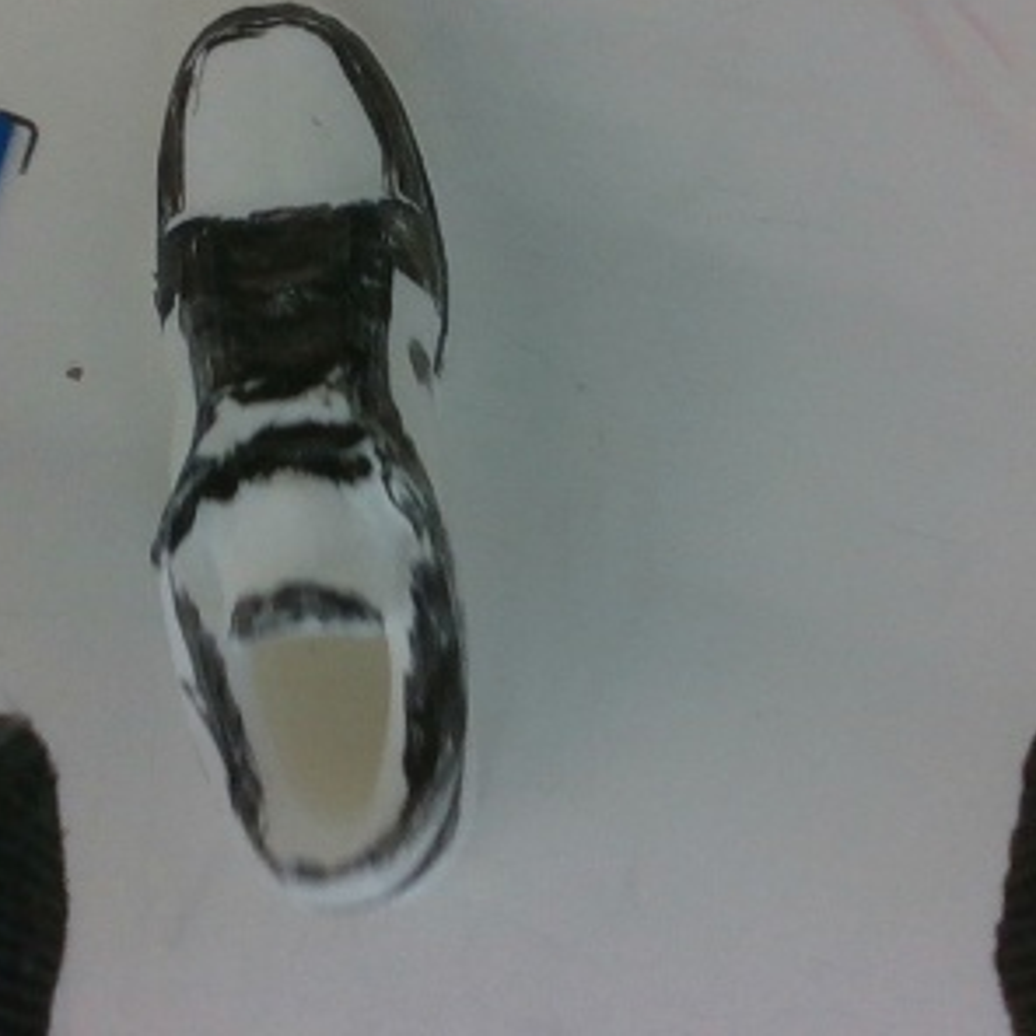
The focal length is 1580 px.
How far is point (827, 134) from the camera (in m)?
0.325
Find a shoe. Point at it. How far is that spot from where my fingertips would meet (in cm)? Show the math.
Where the fingertips would meet: at (536, 824), depth ~ 11.9 cm
Shoe: at (302, 565), depth ~ 23.6 cm
Forward = object depth - fingertip depth = 23.6 - 11.9 = 11.7 cm
Right of the fingertips ~ -2.8 cm
Down from the fingertips ~ -0.7 cm
Total distance = sqrt(forward**2 + right**2 + down**2) = sqrt(11.7**2 + (-2.8)**2 + (-0.7)**2) = 12.1 cm
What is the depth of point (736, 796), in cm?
30.9
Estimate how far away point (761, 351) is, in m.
0.320
